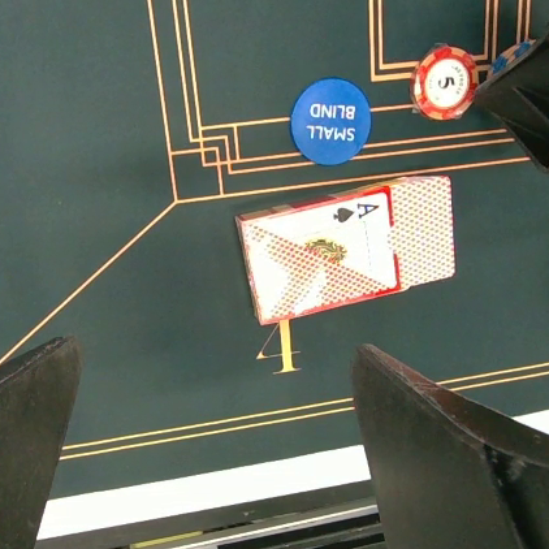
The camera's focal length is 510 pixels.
Operator: Which of the red-edged chip @ (445, 77) or the blue disc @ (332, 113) would a right-to-left scan of the image pass over first?
Robot: The red-edged chip
Operator: If someone behind the camera can't find the blue disc, should I say check to the right or left of the red-edged chip @ (445, 77)?
Robot: Left
